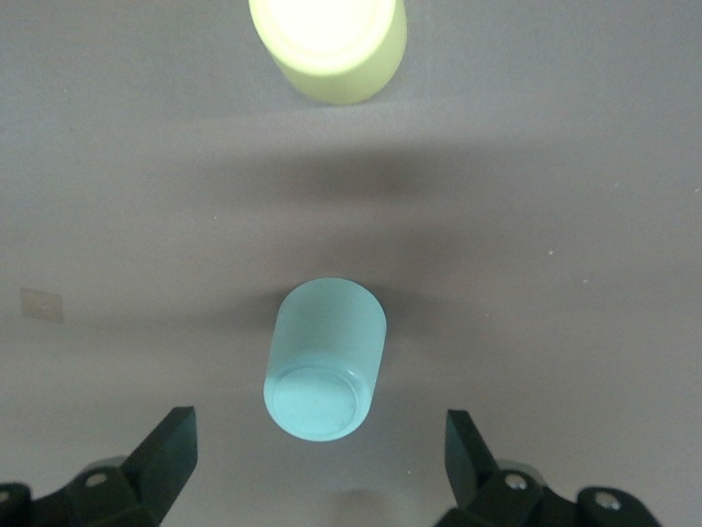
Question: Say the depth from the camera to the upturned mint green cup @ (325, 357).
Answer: Its depth is about 214 millimetres.

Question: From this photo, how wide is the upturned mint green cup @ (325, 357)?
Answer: 62 millimetres or so.

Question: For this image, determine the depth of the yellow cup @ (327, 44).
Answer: Approximately 165 millimetres.

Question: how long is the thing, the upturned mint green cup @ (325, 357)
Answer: Around 103 millimetres long.

